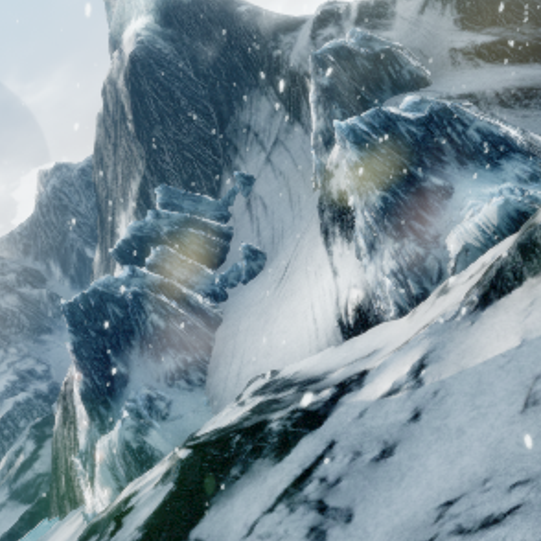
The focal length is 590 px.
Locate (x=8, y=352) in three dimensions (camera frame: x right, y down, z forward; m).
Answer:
(-27.33, 8.40, 62.66)

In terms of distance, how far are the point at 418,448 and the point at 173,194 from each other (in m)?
30.9

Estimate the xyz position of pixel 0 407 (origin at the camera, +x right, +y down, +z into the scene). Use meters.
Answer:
(-24.03, 12.12, 53.82)

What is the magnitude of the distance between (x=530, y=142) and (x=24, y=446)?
135 ft

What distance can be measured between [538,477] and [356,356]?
985 centimetres

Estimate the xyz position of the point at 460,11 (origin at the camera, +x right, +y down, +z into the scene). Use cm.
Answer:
(938, -1277, 2826)

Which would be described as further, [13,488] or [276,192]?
[13,488]

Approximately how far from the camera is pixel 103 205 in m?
46.1

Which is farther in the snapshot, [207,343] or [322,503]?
[207,343]

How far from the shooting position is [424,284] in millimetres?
15734

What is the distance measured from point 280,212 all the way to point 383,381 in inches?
774

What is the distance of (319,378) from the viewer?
15120 mm

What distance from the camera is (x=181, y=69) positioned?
4399cm

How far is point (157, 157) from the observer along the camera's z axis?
4046 cm

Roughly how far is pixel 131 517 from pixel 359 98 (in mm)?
20430

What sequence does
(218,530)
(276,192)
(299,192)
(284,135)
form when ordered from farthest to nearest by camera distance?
(284,135) → (276,192) → (299,192) → (218,530)

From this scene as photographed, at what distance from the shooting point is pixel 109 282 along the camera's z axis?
27.6 metres

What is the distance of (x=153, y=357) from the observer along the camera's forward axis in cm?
2408

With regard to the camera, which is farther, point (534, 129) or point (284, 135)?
point (284, 135)

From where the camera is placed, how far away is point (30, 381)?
5684cm

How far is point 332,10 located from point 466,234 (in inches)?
1070

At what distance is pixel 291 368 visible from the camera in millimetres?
18702

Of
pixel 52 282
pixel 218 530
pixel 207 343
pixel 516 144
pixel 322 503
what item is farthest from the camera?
pixel 52 282
